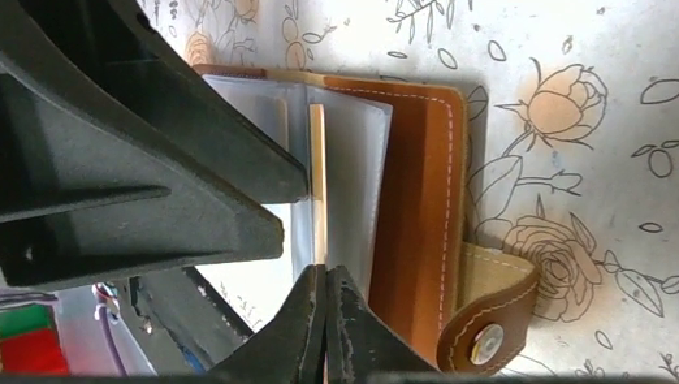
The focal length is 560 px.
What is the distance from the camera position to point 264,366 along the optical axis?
7.9cm

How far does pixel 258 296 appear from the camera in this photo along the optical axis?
10.44 inches

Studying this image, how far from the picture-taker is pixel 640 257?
11.8 cm

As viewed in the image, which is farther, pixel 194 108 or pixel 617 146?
pixel 194 108

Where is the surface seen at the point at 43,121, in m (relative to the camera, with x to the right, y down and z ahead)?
(-0.080, -0.019, 0.150)

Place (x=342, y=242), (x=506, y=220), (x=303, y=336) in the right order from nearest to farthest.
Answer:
(x=303, y=336), (x=506, y=220), (x=342, y=242)

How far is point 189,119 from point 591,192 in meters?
0.127

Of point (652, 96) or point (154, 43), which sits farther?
point (154, 43)

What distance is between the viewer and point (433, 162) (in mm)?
149

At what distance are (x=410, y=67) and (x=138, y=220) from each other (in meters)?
0.089

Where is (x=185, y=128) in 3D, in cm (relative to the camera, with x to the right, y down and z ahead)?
(-5.2, -2.2, 19.1)

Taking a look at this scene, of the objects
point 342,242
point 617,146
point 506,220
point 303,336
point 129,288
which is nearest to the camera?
point 303,336

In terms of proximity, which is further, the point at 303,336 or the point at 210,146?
the point at 210,146

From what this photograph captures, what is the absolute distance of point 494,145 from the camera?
0.468ft

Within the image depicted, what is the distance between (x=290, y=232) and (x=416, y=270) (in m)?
0.068

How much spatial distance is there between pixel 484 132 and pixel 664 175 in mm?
44

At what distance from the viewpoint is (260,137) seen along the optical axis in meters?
0.190

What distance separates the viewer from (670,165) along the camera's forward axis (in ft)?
0.362

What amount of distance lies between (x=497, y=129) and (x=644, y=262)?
4.5 cm

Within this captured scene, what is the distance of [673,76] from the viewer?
0.351ft

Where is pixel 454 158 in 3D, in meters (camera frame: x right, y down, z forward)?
(0.030, -0.009, 0.146)

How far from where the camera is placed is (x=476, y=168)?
0.148 m

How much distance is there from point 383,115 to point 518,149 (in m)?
0.035
